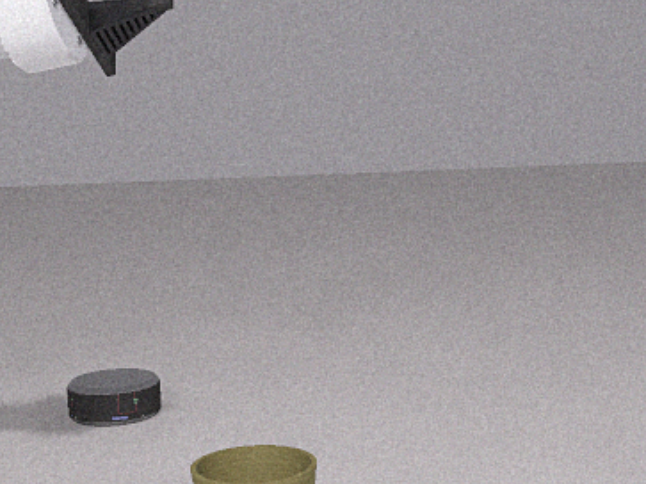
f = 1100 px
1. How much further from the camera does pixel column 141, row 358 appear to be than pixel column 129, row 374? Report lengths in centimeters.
Just about 23.3 cm.
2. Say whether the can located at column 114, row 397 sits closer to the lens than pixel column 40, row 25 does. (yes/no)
no
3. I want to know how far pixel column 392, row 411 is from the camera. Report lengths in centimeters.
Depth: 99.1 cm.
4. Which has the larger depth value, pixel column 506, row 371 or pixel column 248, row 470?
Pixel column 506, row 371 is the more distant one.
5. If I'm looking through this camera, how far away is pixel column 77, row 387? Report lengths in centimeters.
Approximately 98.7 cm.
